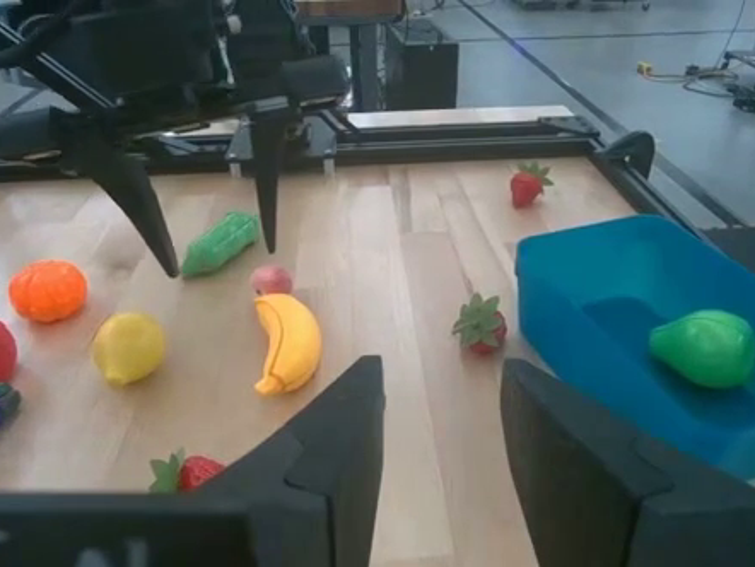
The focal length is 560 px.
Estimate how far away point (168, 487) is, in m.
0.28
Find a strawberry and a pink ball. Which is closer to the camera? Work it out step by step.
Strawberry: at (480, 327), depth ≈ 38.3 cm
Pink ball: at (272, 280), depth ≈ 43.0 cm
Comparison: 38.3 < 43.0
Answer: strawberry
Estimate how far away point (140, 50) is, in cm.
23.5
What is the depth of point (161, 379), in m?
0.38
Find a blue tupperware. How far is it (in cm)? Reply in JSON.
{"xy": [617, 275], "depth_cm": 43.0}
